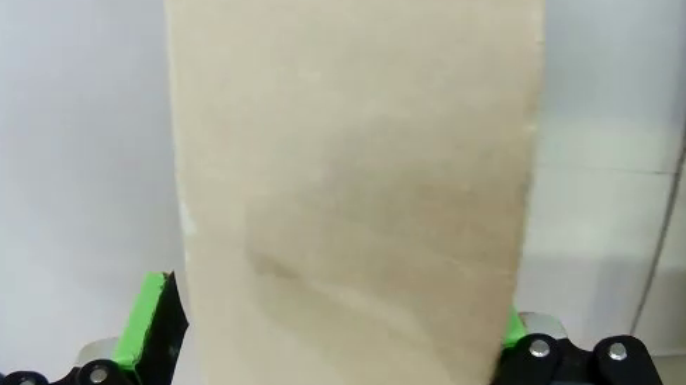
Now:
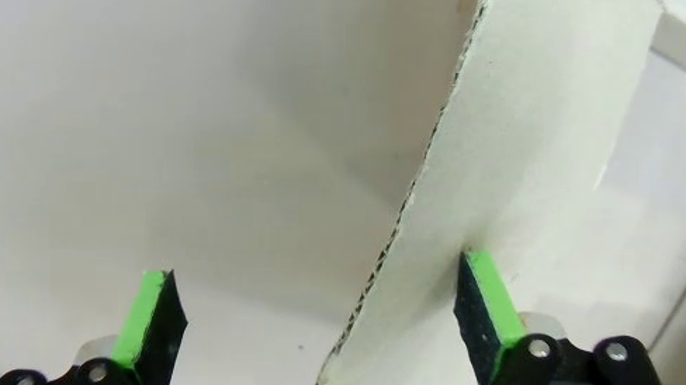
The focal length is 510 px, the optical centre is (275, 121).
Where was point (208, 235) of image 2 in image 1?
[83, 236]
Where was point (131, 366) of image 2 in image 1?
on the gripper
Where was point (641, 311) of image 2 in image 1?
[594, 257]
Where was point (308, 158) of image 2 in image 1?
[117, 152]
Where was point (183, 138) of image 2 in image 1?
[39, 159]
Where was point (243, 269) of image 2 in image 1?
[116, 261]
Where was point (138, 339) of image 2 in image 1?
on the gripper
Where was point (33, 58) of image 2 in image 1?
out of view
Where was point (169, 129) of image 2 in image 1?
[30, 155]
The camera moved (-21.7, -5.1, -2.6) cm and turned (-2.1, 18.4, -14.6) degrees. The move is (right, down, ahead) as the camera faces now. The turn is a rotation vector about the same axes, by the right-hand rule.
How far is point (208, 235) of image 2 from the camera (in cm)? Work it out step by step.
Same point in image 1: (83, 236)
Lens distortion: too large to triangulate
Depth by eye: about 31.4 cm
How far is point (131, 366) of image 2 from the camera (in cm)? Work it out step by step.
Same point in image 1: it moves with the camera, so can't triangulate
Depth by eye: about 9.6 cm
